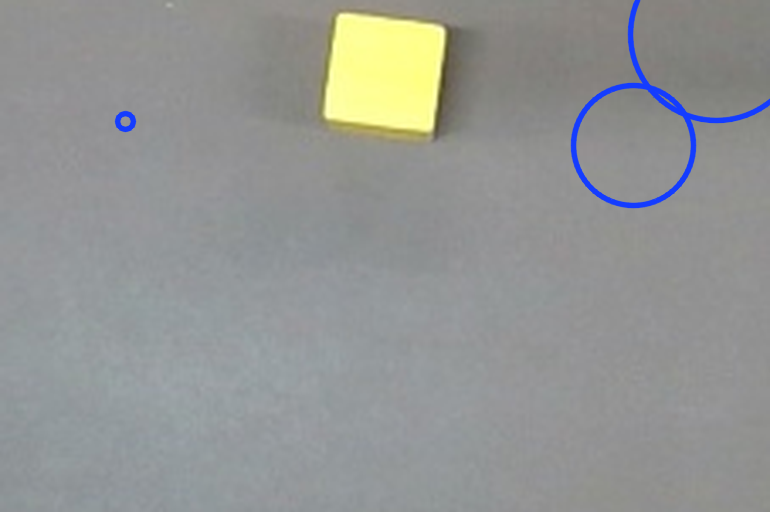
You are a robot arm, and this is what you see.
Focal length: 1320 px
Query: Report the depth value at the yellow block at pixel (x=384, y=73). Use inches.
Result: around 23.2in
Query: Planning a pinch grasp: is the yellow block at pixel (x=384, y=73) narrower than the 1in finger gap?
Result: no
